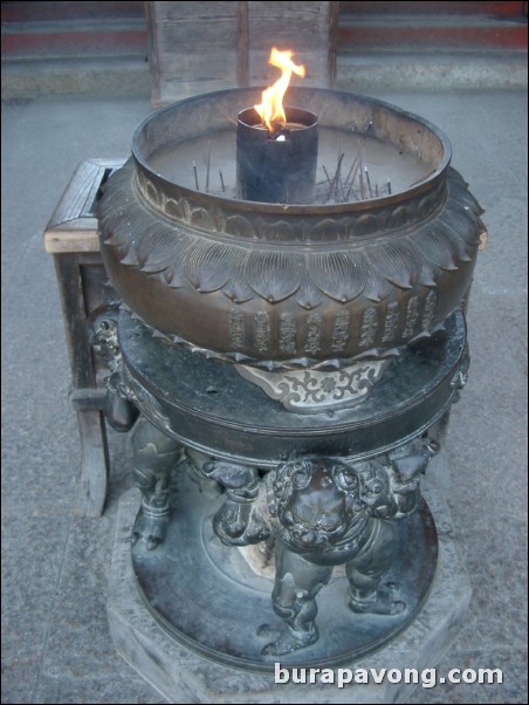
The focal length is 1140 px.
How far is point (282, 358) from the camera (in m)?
2.210
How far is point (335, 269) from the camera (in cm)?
215.4
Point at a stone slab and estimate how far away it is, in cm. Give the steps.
Pixel: (261, 688)
Endpoints: (114, 642), (458, 628)
Size in pixels = √((458 − 114)² + (642 − 628)²) = 344 px
Actual size ≈ 82.0 cm
Depth = focal length × actual size ÷ size in pixels = 1140 × 82.0 ÷ 344 = 271.7 cm
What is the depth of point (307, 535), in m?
2.310
